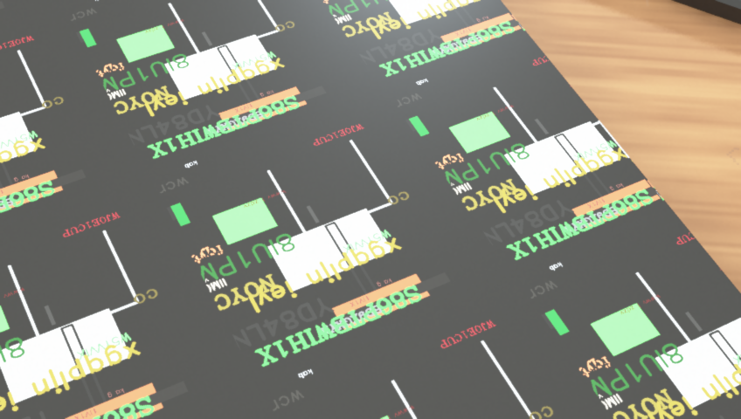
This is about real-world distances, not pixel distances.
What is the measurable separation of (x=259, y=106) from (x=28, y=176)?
0.188ft

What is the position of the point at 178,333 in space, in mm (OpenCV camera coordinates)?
(-41, 26, 256)

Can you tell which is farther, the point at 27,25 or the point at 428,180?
the point at 27,25

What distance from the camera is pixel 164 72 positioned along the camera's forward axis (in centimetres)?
30.1

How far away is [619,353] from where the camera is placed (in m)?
0.258

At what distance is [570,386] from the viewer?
253mm

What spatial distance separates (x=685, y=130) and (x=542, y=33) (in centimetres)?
4.9

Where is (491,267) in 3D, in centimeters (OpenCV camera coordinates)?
(2.7, 1.3, 27.0)

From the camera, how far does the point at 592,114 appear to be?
29.9 centimetres

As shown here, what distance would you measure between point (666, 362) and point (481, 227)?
51 millimetres

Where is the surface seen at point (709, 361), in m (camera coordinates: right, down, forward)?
(0.073, 0.033, 0.258)

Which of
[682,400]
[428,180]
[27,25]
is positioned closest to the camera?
[682,400]

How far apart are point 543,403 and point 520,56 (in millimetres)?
100

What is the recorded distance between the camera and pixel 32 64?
30.1 centimetres

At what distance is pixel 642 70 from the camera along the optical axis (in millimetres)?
328

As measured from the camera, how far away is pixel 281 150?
0.944ft

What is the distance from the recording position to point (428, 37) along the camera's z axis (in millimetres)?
313

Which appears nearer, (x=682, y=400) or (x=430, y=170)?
(x=682, y=400)

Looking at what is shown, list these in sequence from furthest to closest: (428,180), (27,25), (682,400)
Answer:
(27,25) > (428,180) > (682,400)

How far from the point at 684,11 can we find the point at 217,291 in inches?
6.48

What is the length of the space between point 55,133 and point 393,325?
0.313 feet

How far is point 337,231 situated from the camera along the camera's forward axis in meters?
0.274

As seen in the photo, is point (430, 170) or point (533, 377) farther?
point (430, 170)
